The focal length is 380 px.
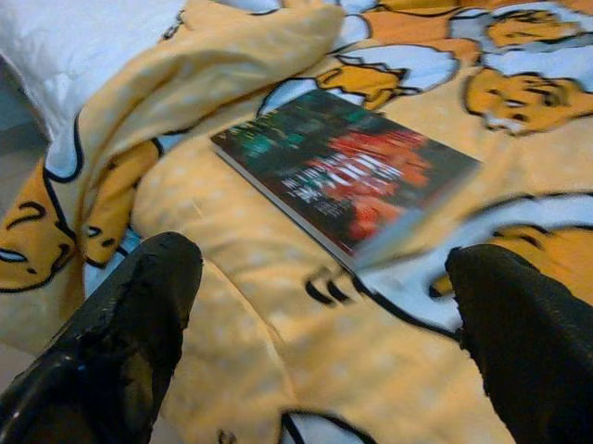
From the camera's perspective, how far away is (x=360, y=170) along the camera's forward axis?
0.299 meters

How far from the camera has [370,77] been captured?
41.3 centimetres

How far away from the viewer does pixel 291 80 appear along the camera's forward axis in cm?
42.4

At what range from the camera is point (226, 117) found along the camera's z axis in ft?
1.274

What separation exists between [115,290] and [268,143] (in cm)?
28.8

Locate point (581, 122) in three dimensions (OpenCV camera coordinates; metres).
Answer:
(0.244, -0.083, 0.319)

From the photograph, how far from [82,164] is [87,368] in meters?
0.339

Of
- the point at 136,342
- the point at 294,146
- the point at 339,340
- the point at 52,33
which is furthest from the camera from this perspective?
the point at 52,33

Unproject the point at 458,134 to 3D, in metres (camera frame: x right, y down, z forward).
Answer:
(0.140, -0.073, 0.321)

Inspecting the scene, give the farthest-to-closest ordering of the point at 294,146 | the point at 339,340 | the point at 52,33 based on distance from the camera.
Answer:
the point at 52,33, the point at 294,146, the point at 339,340

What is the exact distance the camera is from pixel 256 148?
34.1cm

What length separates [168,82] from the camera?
362 mm

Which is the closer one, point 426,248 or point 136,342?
point 136,342

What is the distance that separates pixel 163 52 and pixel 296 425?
0.346m

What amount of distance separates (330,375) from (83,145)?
290 mm

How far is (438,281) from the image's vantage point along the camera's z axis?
226mm

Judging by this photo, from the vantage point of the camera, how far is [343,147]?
32.5 centimetres

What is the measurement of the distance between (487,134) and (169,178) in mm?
282

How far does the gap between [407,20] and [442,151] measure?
31.1 centimetres

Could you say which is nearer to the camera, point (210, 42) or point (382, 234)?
point (382, 234)

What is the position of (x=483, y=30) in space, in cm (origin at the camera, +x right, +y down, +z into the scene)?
(24.7, -25.0, 49.0)

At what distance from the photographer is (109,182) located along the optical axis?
0.356 m

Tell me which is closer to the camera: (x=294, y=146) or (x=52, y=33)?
(x=294, y=146)
